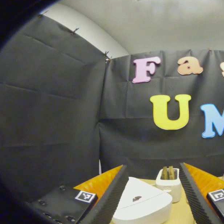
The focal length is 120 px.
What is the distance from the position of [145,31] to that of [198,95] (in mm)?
2330

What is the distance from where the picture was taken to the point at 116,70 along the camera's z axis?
1283 mm

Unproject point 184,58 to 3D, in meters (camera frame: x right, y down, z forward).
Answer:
(0.651, -0.612, 0.855)

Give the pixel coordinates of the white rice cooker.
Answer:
(141, 210)

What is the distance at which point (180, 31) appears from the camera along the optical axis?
5.190 ft

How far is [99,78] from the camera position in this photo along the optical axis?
1298 millimetres

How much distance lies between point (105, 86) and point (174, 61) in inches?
31.50

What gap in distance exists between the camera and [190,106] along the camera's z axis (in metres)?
0.76

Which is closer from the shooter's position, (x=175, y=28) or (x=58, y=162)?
(x=58, y=162)

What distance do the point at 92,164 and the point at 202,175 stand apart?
1123 mm

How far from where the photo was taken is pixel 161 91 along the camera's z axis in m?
0.92

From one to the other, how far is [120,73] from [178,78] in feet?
2.10

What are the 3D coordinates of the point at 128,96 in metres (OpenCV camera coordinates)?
(0.158, -0.164, 1.081)

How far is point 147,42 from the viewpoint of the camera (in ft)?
7.72

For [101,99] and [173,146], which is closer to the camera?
[173,146]

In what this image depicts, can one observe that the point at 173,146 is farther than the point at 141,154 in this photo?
No

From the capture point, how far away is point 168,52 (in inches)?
38.58

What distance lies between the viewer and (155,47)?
2386 millimetres
